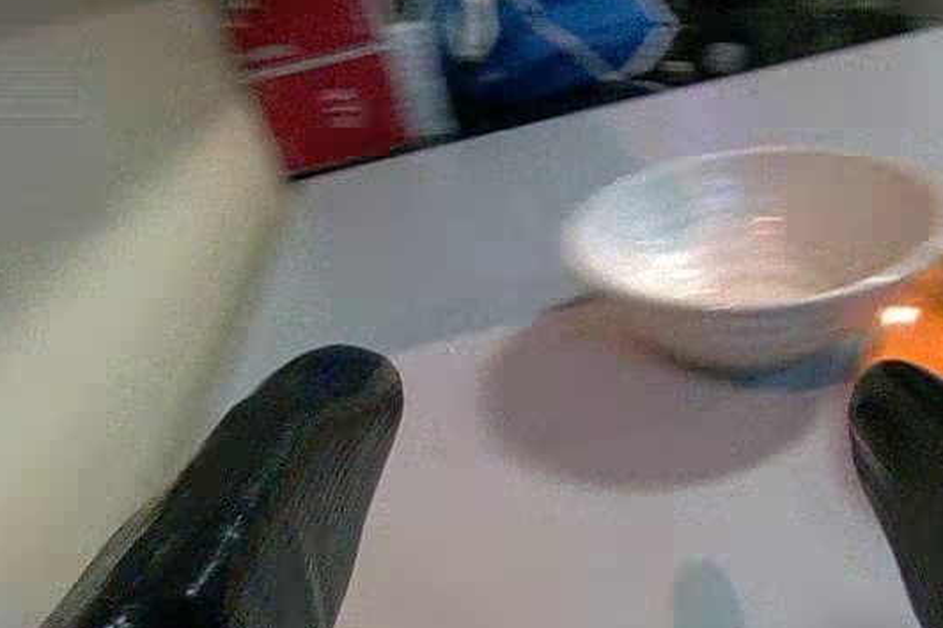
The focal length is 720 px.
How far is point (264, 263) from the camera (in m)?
0.63
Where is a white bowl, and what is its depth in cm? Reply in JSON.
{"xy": [740, 259], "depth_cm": 36.3}
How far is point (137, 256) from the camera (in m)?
0.41
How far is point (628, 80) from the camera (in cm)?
83.9
